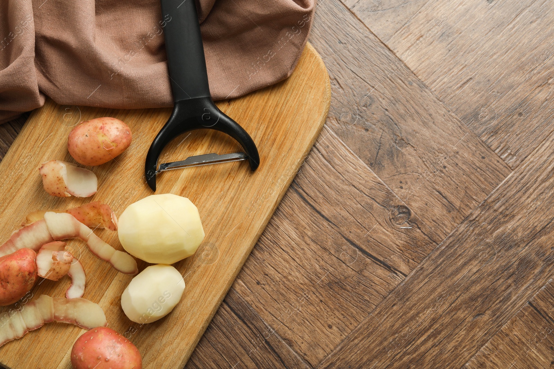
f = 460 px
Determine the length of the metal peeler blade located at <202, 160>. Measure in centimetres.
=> 5.7 centimetres.
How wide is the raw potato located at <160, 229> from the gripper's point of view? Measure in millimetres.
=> 41 millimetres.
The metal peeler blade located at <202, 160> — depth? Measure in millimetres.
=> 294 millimetres.
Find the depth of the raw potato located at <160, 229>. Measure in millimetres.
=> 274 millimetres.
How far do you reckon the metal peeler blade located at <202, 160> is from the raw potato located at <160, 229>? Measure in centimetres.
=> 5.1 centimetres.
